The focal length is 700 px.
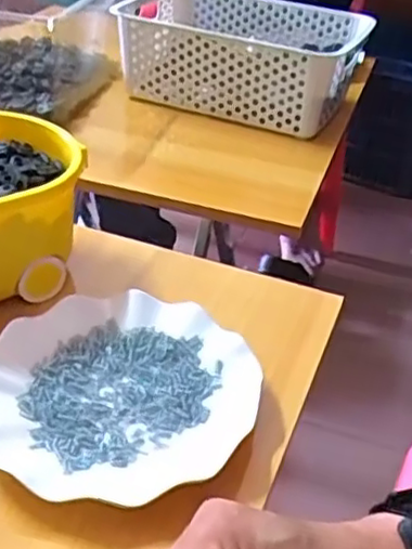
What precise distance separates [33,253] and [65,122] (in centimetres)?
35.9

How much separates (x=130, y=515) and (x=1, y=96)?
0.58 metres

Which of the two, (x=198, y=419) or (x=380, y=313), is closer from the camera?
(x=198, y=419)

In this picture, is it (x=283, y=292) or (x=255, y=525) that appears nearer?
(x=255, y=525)

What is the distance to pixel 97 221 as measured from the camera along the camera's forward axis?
4.198ft

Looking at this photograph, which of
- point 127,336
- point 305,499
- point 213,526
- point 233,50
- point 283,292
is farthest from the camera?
point 305,499

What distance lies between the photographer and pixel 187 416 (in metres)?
0.46

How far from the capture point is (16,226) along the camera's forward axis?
1.661 ft

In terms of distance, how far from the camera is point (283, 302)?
0.61m

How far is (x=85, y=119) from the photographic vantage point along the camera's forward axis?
86.9cm

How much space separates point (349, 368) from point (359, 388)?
1.58 inches

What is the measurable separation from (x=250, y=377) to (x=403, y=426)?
0.79 metres

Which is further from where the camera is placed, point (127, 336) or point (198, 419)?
point (127, 336)

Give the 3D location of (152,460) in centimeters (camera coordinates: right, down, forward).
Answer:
(-3.3, 11.5, 43.5)

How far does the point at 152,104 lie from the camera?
0.92m

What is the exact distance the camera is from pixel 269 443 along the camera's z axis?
46.2 centimetres

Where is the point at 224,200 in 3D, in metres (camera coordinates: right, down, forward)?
(0.020, -0.078, 0.733)

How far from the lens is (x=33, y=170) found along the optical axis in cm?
56.3

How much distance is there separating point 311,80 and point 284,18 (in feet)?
0.69

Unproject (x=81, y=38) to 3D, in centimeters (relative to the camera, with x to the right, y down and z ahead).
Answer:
(-19.5, -37.2, 109.2)

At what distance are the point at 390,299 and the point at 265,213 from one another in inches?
32.86

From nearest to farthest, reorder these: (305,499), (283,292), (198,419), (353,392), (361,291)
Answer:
(198,419) → (283,292) → (305,499) → (353,392) → (361,291)

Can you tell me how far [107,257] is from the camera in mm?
631
